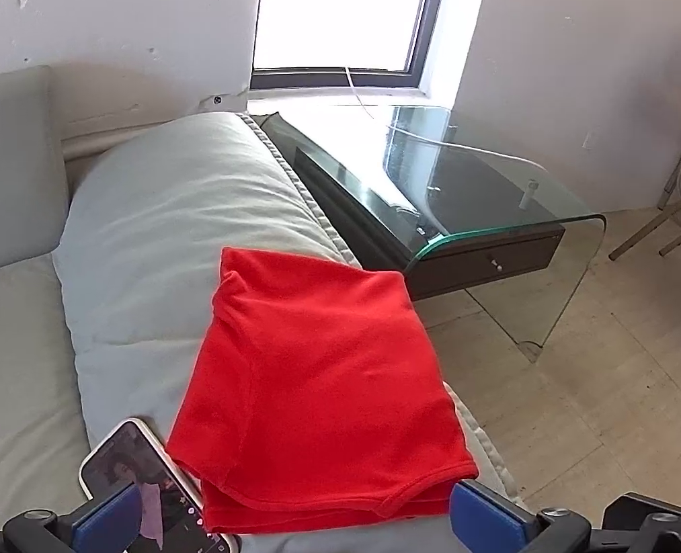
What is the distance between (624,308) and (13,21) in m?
1.688

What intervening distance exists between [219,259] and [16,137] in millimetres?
372

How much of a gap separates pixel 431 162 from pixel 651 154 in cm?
156.0

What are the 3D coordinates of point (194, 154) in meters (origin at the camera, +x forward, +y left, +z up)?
(0.648, 0.193, 0.171)

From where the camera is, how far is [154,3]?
2.243 feet

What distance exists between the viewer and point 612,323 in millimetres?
1333

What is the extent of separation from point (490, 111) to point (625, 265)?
858 mm

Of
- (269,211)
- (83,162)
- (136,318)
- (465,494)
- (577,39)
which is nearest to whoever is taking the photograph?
(465,494)

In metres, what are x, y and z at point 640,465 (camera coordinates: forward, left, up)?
(0.947, -0.706, -0.398)

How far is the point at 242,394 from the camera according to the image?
0.358 metres

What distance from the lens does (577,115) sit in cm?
141.2

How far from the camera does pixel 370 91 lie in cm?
113.7

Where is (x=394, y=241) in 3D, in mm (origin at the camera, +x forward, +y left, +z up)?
(696, -76, 50)

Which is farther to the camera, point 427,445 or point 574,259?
point 574,259

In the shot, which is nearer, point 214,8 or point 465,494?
point 465,494

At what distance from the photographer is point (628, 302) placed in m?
1.449

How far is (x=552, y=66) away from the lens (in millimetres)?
1221

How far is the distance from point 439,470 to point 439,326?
0.850m

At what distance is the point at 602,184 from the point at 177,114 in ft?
5.179

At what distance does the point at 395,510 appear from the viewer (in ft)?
1.018

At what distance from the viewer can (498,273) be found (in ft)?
2.909

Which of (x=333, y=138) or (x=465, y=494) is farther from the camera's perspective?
(x=333, y=138)

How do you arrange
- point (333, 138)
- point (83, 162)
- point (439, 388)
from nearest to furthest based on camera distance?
point (439, 388), point (83, 162), point (333, 138)
